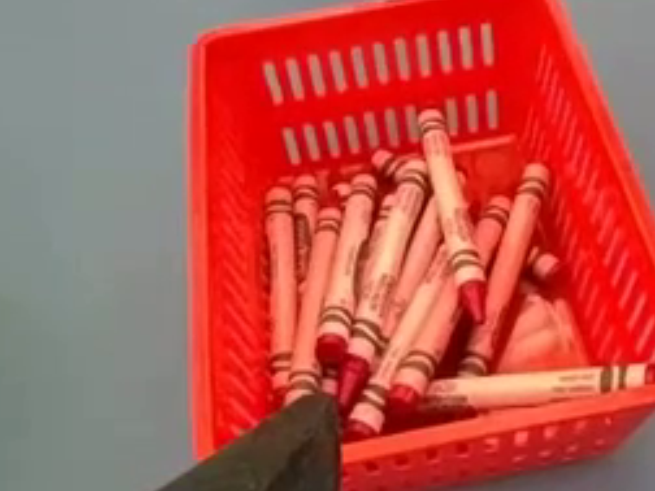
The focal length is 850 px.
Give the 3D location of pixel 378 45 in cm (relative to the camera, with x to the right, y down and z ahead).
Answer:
(1.7, -6.4, 27.4)

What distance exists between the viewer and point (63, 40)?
384 mm

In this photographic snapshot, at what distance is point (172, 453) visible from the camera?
248 millimetres

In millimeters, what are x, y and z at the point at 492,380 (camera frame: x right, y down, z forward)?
(42, 35, 210)

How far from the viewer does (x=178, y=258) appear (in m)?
0.294

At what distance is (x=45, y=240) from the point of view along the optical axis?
1.019 feet

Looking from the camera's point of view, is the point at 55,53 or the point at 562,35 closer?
the point at 562,35

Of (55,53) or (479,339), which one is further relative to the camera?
(55,53)

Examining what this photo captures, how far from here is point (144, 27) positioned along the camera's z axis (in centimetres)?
37.9

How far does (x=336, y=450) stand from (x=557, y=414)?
0.089 m

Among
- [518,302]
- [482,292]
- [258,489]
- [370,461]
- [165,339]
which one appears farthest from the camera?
[165,339]

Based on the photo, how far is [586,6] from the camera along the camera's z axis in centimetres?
33.9

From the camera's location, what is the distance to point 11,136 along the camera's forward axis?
349mm

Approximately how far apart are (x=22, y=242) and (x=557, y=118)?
0.189 metres

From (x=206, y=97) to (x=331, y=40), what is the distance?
4.4 centimetres

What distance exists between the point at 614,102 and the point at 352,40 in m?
0.103

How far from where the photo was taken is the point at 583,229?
235 mm

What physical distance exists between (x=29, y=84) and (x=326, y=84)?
0.149m

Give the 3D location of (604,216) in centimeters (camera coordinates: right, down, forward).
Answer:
(7.4, -0.8, 21.9)

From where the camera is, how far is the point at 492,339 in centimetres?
23.0

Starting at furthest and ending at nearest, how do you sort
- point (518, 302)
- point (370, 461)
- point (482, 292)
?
point (518, 302)
point (482, 292)
point (370, 461)

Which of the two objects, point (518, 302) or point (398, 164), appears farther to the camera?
point (398, 164)

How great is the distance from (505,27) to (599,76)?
0.064 meters
